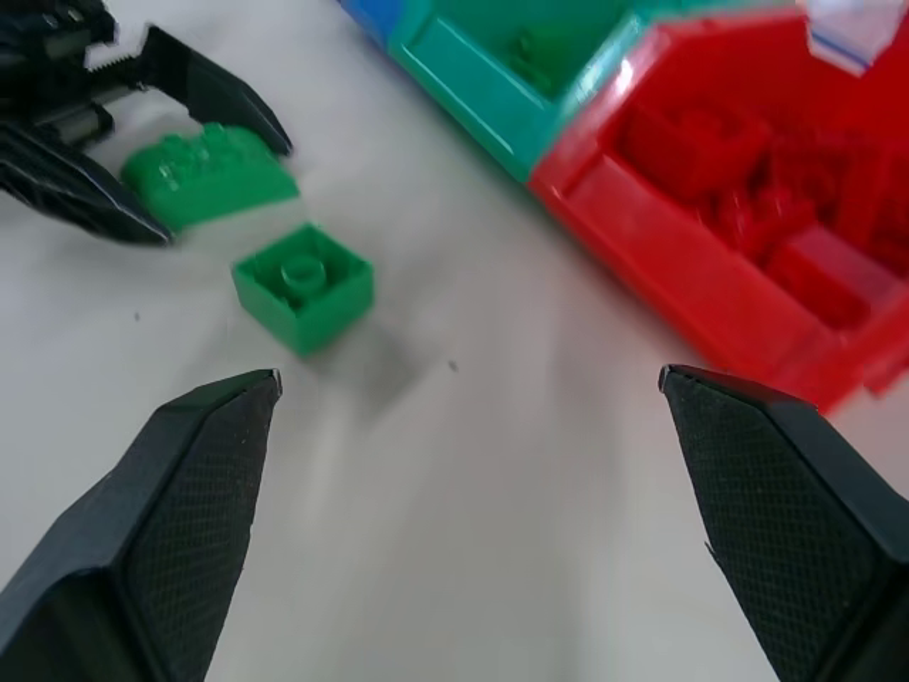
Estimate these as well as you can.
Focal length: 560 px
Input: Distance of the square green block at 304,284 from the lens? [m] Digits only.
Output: 0.170
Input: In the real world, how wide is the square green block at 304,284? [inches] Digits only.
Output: 1.4
